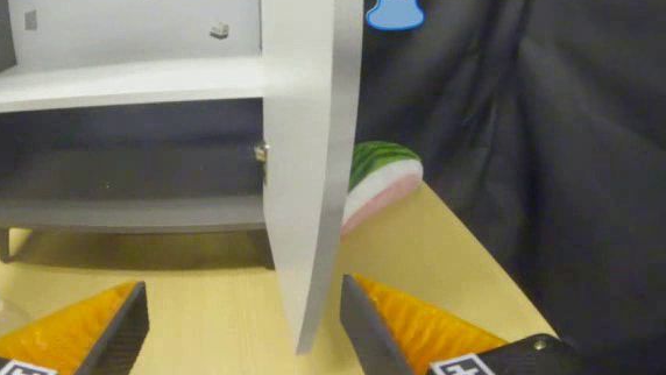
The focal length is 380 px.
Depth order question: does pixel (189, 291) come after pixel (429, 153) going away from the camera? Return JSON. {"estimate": false}
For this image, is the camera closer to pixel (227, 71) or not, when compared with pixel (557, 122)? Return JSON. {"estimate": true}
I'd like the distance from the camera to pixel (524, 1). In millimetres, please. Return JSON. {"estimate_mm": 796}
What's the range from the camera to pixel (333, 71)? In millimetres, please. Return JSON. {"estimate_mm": 178}
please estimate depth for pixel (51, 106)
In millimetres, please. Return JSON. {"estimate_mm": 355}
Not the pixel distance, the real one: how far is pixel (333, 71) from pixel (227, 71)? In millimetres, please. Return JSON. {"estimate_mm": 365}
